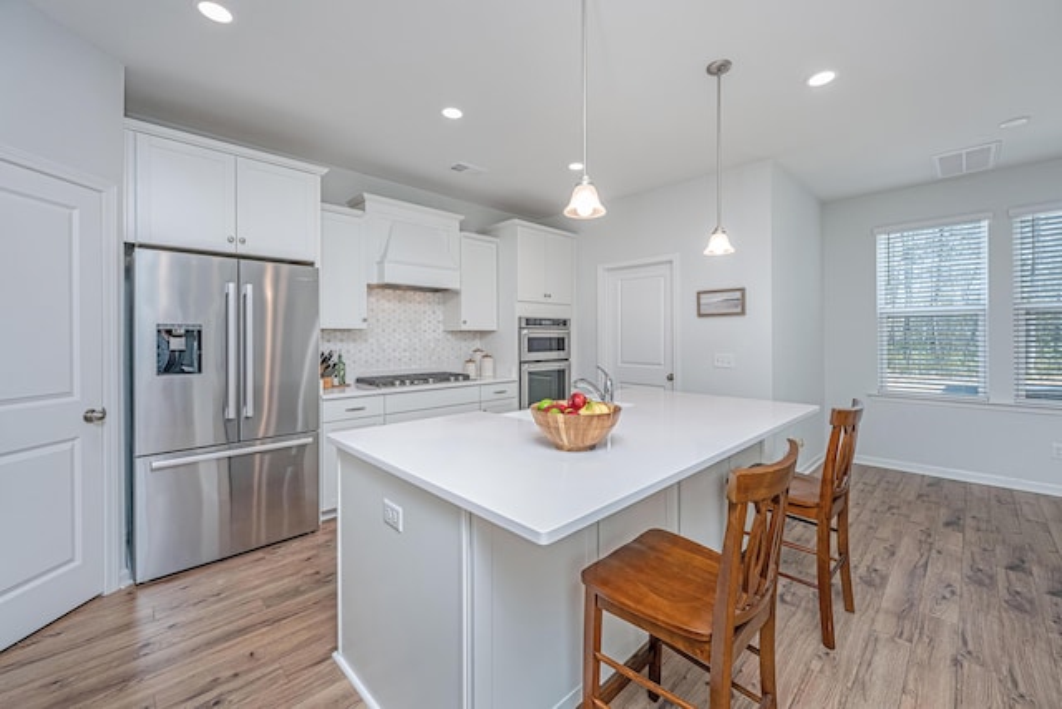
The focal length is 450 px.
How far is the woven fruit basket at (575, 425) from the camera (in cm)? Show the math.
Edges: (531, 415), (620, 413)
Physical size ≈ 29.9 cm
Size in pixels = √((620 − 531)² + (415 − 413)²) = 89 px
Distance from the camera = focal length × physical size / size in pixels = 450 × 29.9 / 89 = 151.2 cm
